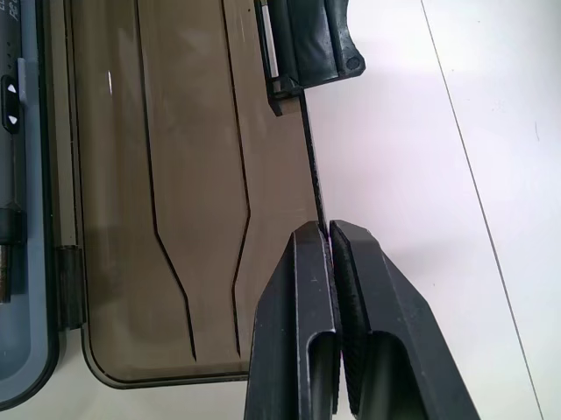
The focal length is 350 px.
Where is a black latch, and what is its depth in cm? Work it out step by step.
Pixel: (68, 255)
Opposite edges: (69, 246), (72, 329)
Apparent size = sqrt((72 - 69)^2 + (329 - 246)^2) = 83 px
Real size ≈ 3.2 cm
Depth = focal length * real size / apparent size = 350 * 3.2 / 83 = 13.5 cm
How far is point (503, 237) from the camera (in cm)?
22.6
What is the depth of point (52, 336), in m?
0.13
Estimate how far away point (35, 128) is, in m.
0.14
